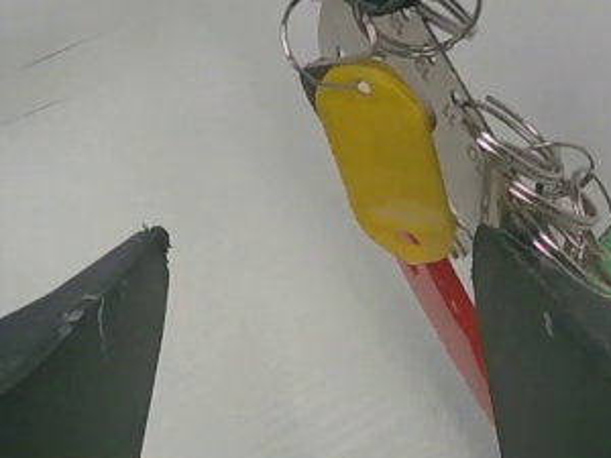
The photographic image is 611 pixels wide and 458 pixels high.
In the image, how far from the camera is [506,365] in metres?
0.13

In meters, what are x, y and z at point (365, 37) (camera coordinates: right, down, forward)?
(0.010, -0.033, 0.133)

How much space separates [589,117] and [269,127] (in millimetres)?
143

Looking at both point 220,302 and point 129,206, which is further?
point 129,206

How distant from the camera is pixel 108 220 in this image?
14.10 inches

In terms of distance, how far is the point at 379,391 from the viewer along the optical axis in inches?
11.07

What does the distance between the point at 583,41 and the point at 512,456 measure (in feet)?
0.92

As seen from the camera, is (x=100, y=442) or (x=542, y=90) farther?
(x=542, y=90)

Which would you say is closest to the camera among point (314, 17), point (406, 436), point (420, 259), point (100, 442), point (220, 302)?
point (100, 442)

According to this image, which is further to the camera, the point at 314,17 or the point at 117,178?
the point at 314,17

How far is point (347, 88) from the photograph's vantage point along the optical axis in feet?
0.44

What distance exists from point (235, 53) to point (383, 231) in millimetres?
273

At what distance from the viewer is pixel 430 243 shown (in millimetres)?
151

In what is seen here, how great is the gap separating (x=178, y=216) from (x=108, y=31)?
15.2 centimetres

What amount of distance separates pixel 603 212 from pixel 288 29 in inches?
7.48

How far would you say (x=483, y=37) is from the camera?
0.37 meters

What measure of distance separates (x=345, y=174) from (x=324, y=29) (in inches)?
1.07

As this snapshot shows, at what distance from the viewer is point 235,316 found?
313 millimetres

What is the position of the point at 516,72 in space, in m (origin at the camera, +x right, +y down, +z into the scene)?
(0.096, -0.071, 0.355)

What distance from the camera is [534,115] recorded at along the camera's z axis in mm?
338

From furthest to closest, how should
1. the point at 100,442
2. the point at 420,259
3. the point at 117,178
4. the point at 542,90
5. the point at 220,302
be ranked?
the point at 117,178 → the point at 542,90 → the point at 220,302 → the point at 420,259 → the point at 100,442

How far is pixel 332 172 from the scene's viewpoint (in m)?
0.34

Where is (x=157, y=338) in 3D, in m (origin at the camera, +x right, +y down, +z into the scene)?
(-0.026, 0.019, 0.144)
